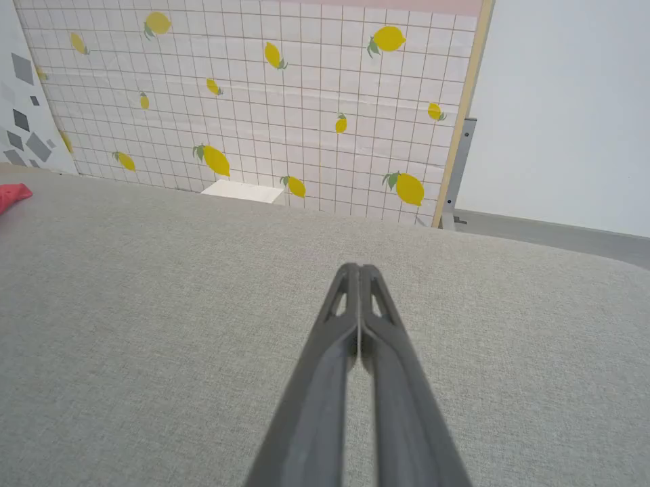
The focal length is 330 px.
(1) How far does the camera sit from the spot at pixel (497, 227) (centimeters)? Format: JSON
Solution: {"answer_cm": 109.3}
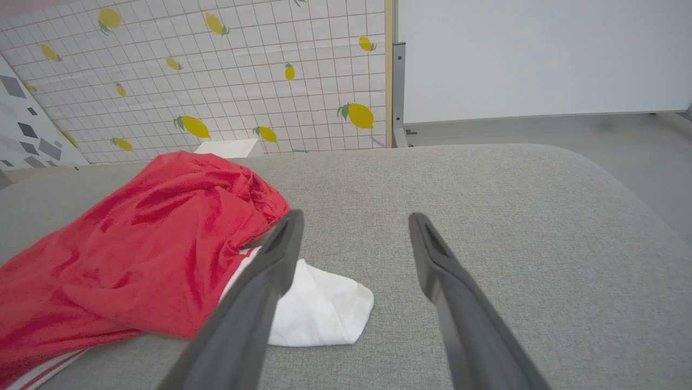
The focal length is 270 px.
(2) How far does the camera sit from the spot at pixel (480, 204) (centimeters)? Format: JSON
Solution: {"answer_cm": 29.6}
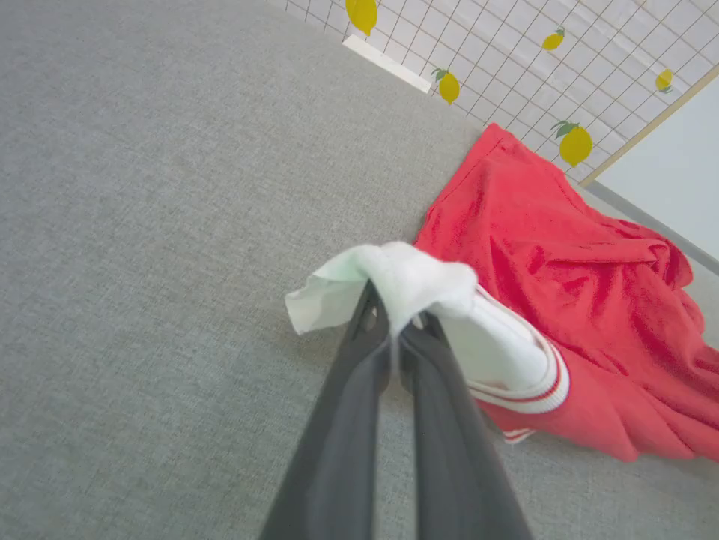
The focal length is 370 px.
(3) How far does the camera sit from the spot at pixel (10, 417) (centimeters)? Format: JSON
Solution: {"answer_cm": 14.9}
